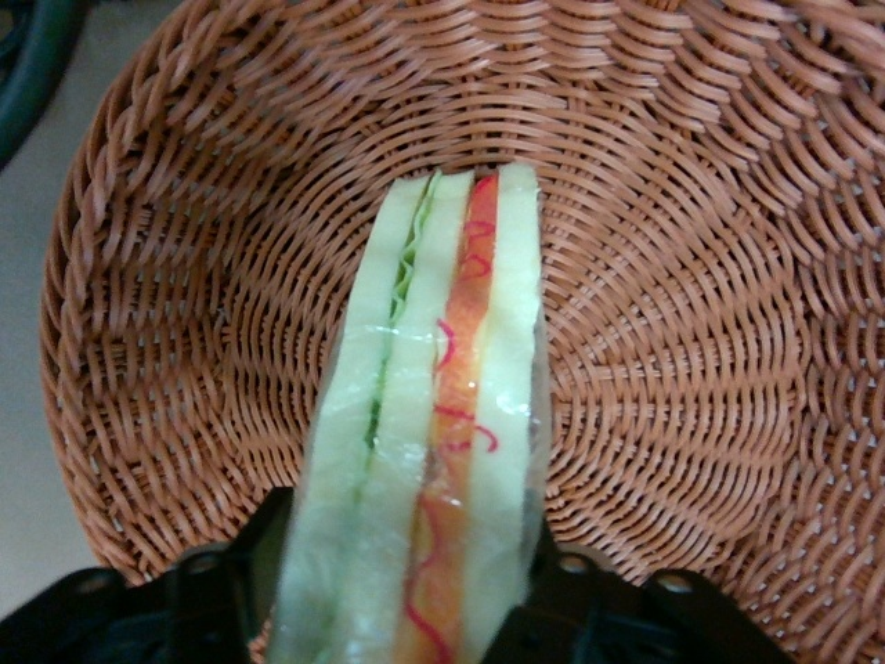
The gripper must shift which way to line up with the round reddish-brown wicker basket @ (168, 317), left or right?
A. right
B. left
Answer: B.
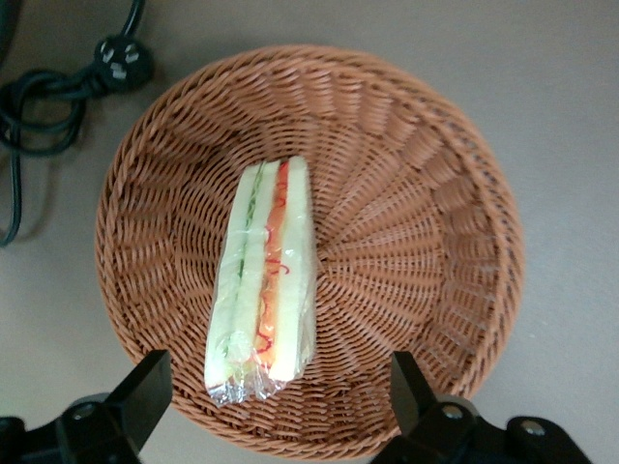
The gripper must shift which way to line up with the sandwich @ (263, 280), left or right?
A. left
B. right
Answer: A.
